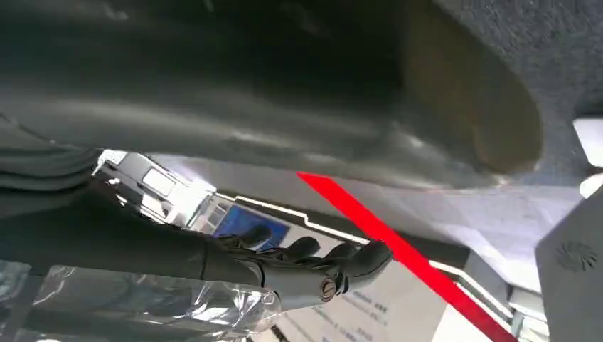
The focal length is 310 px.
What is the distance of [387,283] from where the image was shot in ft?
9.732

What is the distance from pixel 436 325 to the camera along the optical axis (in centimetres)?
246.5

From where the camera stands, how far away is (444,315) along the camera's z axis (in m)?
2.492

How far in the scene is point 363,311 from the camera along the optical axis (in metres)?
2.932

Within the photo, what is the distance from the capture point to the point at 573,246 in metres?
0.865

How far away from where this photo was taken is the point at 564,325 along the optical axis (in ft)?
2.564

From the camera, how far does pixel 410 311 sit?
2.662 metres

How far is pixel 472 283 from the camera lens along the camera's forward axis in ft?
8.576
